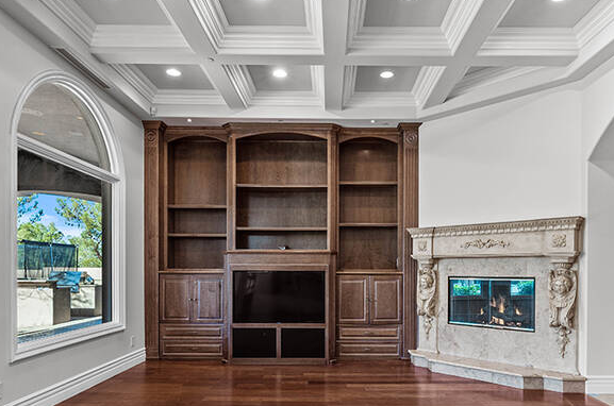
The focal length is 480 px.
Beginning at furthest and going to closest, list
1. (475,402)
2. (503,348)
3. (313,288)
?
(313,288) → (503,348) → (475,402)

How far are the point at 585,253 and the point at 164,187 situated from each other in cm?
462

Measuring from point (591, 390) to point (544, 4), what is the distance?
3.24 m

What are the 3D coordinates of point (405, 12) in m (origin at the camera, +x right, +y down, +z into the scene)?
(0.78, -1.41, 3.88)

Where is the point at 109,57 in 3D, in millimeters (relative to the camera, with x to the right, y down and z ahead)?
(-1650, -1164, 4336)

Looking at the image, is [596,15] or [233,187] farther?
[233,187]

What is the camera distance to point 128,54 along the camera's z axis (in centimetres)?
429

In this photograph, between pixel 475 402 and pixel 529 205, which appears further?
pixel 529 205

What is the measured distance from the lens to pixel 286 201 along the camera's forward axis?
6.18m

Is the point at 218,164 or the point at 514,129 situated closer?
the point at 514,129

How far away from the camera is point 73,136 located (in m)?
4.56

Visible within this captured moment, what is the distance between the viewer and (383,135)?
5928 millimetres

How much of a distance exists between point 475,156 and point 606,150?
1322 millimetres

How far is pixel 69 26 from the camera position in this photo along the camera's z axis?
12.8 ft

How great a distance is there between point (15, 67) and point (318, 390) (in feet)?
11.3

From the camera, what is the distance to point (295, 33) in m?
4.17

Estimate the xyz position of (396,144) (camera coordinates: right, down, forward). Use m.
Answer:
(1.15, -0.67, 6.12)

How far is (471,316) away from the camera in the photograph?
196 inches

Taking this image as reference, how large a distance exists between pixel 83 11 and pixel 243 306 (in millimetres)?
3226

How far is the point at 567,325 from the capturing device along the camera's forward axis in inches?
165

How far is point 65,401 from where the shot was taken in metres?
3.83

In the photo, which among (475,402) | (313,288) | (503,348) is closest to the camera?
(475,402)

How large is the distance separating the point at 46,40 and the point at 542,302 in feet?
15.8
